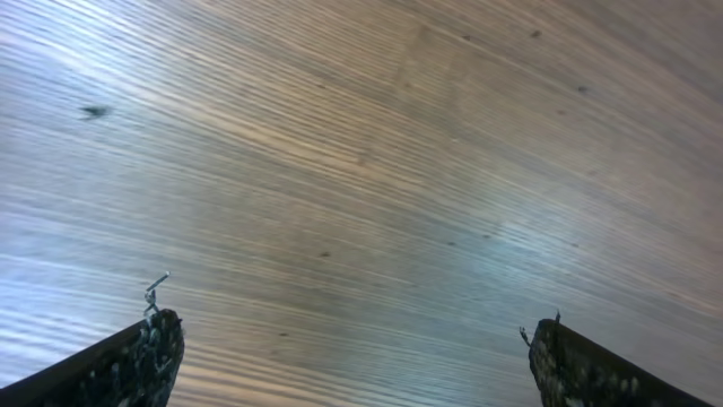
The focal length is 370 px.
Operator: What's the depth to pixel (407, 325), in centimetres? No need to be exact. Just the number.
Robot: 25
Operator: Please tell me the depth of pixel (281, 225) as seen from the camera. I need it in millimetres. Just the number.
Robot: 213
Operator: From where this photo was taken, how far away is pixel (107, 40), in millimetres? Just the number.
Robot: 175
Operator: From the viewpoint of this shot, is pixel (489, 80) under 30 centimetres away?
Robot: yes
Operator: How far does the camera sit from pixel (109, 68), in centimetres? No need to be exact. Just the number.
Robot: 18
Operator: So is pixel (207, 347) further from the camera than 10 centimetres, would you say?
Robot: yes
